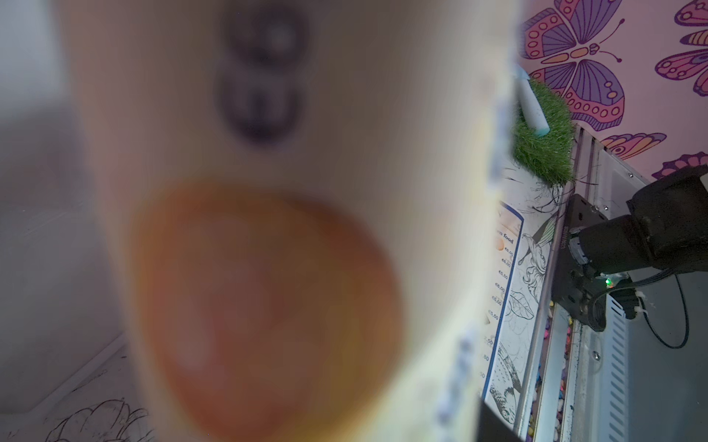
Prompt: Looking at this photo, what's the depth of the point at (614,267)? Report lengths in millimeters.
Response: Approximately 327 millimeters

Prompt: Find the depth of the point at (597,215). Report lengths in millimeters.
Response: Approximately 407 millimeters

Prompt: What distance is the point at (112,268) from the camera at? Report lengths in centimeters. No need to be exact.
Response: Approximately 20 centimeters

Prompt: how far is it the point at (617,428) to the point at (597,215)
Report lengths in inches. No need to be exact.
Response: Approximately 11 inches

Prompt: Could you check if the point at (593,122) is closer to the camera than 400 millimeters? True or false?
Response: False

